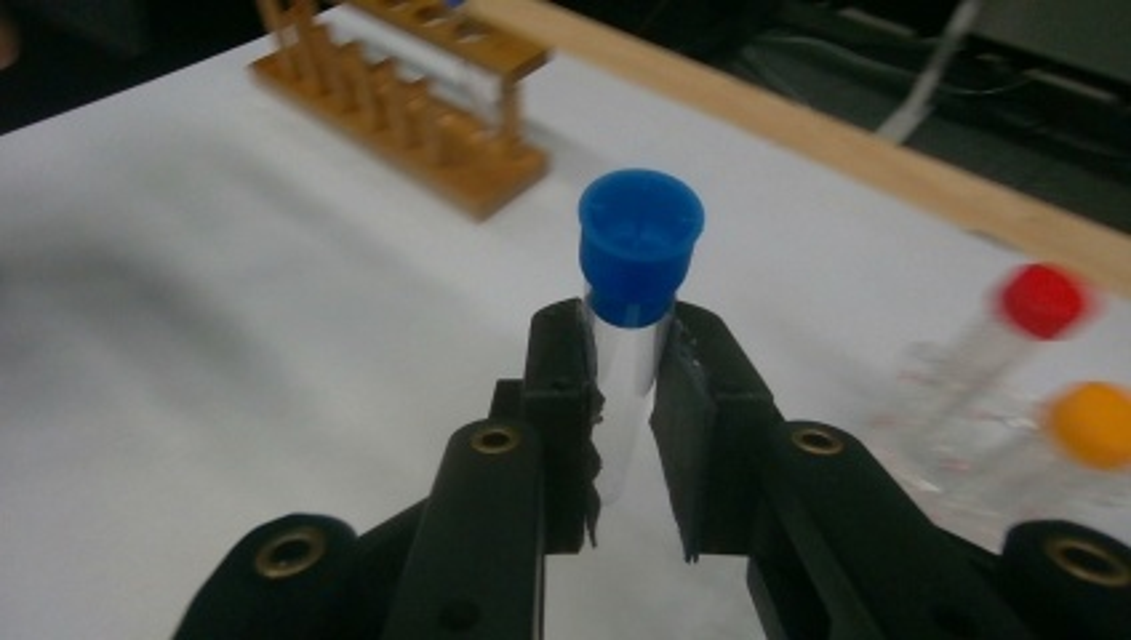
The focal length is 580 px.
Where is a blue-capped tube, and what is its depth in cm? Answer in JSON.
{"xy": [641, 209], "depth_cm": 6.7}
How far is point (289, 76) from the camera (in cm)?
41.3
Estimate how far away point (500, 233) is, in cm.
34.7
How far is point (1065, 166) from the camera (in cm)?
142.7
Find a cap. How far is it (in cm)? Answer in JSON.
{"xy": [1046, 302], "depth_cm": 15.7}
